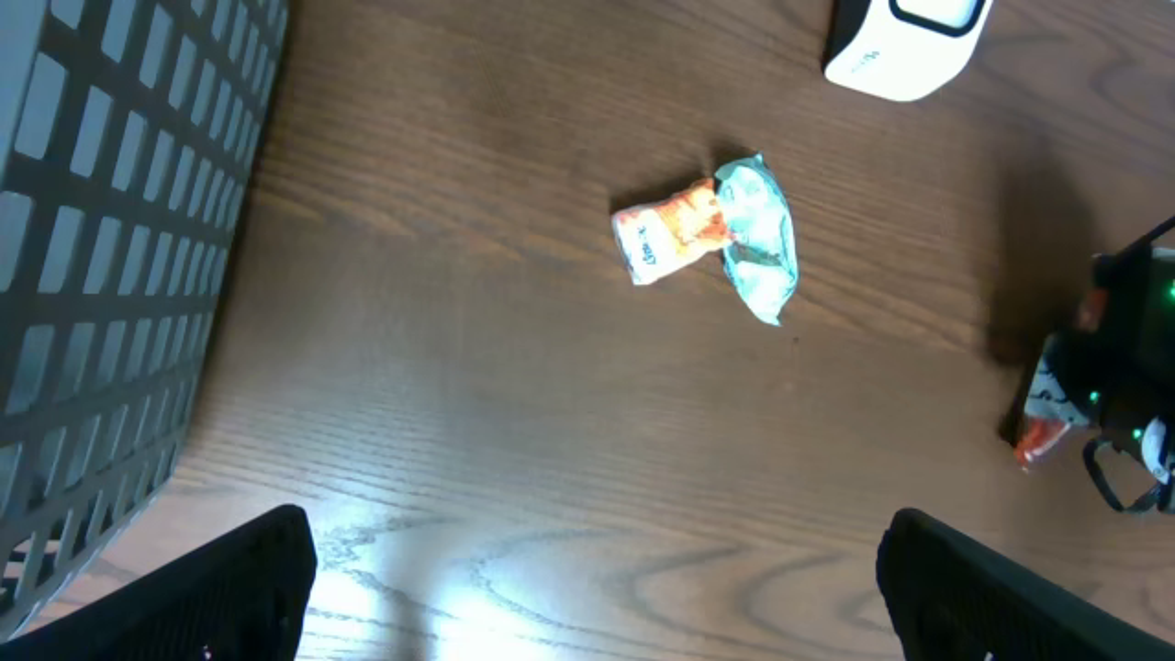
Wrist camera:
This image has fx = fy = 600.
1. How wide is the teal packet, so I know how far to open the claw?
42 millimeters wide.
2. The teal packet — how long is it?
Around 118 millimeters long.
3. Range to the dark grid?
I'd say 212 millimeters.
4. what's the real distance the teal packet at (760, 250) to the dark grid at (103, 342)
359 millimeters or so.
